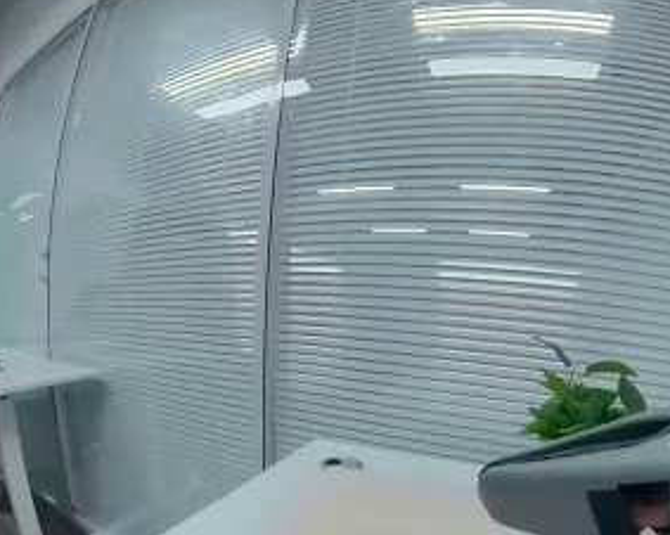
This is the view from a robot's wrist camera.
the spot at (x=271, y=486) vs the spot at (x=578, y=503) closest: The spot at (x=578, y=503).
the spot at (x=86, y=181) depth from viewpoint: 1283 mm.
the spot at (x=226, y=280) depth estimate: 924 mm.
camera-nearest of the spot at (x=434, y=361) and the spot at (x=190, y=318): The spot at (x=434, y=361).
